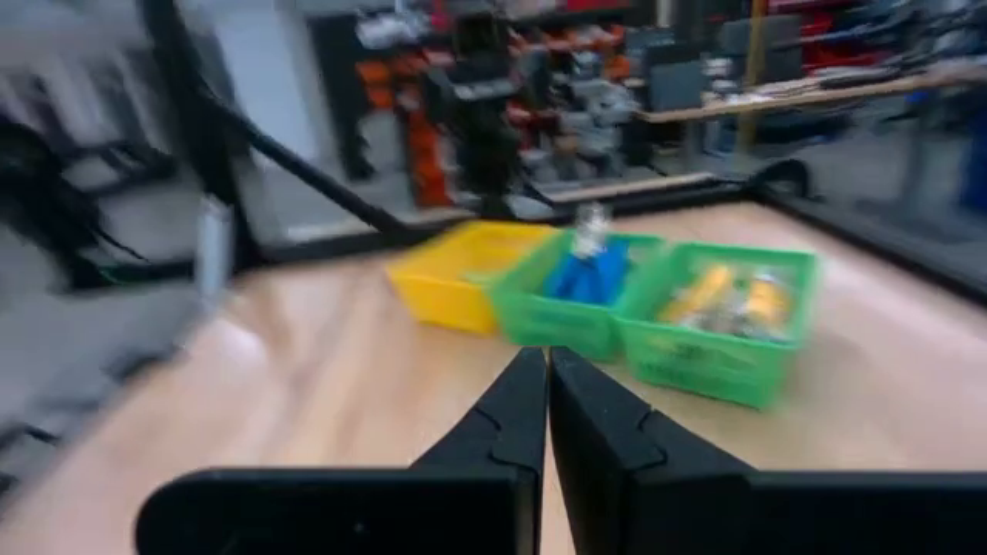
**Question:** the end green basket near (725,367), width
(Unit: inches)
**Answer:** 4.6 inches

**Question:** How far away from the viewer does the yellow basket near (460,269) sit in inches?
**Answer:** 22.2 inches

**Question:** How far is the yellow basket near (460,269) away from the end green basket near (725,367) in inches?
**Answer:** 12.5 inches

